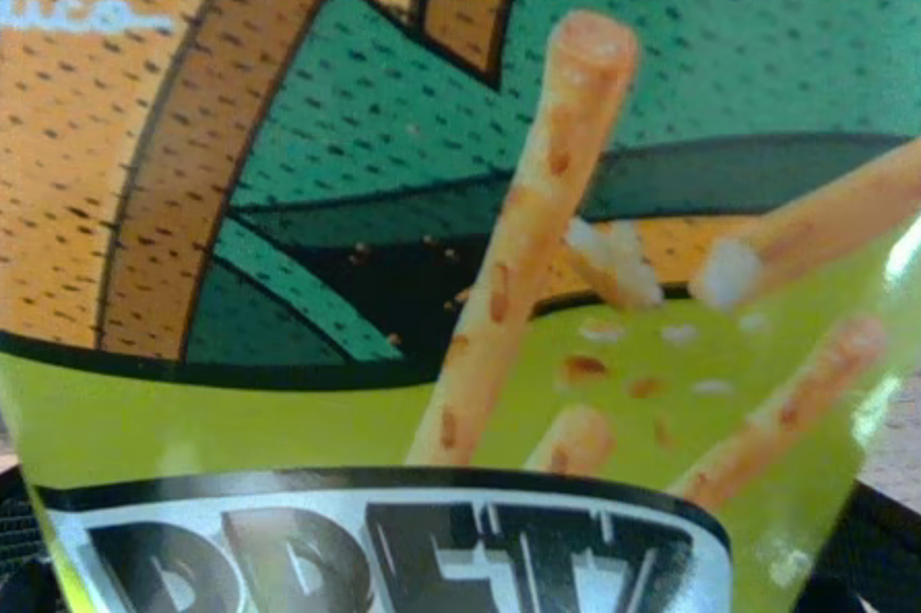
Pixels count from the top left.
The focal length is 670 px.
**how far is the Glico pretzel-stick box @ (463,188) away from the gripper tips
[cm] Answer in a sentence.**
The fingertips are 6.0 centimetres from the Glico pretzel-stick box.

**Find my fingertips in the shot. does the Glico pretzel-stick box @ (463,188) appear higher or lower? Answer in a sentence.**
In the shot, the Glico pretzel-stick box @ (463,188) appears higher than the fingertips.

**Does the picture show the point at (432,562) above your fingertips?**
No.

